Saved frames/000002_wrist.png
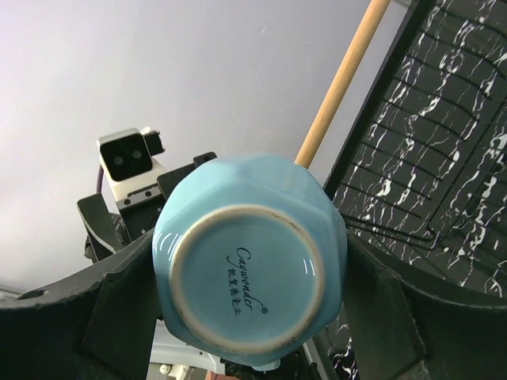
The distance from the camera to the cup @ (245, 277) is 9.6 cm.
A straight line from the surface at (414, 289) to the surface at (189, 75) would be 71.1 cm long.
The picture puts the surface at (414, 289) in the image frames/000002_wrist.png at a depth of 7.3 cm.
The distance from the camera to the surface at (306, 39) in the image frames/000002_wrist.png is 69.7 cm.
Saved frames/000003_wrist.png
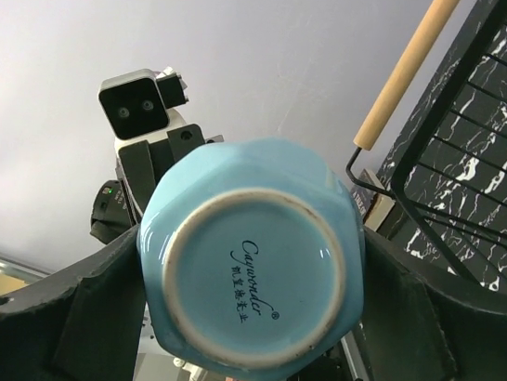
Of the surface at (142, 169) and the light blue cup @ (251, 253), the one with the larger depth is the surface at (142, 169).
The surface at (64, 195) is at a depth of 79.3 cm.
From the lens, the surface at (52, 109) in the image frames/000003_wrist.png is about 72.2 cm away.
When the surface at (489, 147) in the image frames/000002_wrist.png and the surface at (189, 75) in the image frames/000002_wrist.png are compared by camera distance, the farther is the surface at (189, 75) in the image frames/000002_wrist.png.
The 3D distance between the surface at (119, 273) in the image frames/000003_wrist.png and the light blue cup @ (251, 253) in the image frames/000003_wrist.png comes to 3.7 cm.
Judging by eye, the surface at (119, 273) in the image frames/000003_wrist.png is 9.9 cm from the camera.
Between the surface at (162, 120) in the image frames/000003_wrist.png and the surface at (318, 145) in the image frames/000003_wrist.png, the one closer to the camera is the surface at (162, 120) in the image frames/000003_wrist.png.
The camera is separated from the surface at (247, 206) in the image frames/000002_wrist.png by 9.1 cm.
